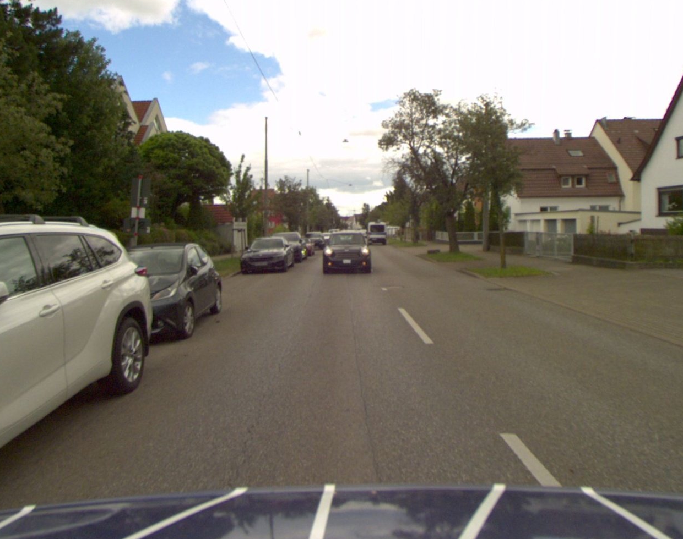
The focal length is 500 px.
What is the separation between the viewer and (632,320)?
356 inches

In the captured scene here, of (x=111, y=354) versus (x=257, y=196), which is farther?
(x=257, y=196)

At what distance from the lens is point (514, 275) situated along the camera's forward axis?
54.0ft

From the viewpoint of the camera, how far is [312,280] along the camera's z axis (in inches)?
670

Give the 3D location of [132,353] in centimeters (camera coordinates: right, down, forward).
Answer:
(-215, 85, 513)

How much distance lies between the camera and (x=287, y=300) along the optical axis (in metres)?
12.5

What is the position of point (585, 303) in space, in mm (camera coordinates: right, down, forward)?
(5188, 707, 10959)

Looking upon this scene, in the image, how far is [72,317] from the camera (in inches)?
159

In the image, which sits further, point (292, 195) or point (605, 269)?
point (292, 195)

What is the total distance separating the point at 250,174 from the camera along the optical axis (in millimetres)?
26597

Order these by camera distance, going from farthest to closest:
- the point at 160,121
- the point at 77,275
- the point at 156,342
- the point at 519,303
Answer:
1. the point at 160,121
2. the point at 519,303
3. the point at 156,342
4. the point at 77,275

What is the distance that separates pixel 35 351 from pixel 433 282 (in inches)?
525

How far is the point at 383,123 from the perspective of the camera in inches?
1108

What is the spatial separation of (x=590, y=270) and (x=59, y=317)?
55.0 feet

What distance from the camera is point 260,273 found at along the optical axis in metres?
19.3

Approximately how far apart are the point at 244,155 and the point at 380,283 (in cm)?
1436

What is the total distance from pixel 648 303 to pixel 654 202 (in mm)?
21871

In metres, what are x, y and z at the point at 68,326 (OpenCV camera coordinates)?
(-2.19, 0.45, 4.00)

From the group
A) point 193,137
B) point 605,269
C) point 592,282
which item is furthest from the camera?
point 193,137

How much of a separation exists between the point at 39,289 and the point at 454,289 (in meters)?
11.7

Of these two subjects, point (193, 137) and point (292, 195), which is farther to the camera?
point (292, 195)

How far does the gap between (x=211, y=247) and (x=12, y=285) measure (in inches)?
1130

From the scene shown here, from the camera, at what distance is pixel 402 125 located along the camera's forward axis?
25591mm
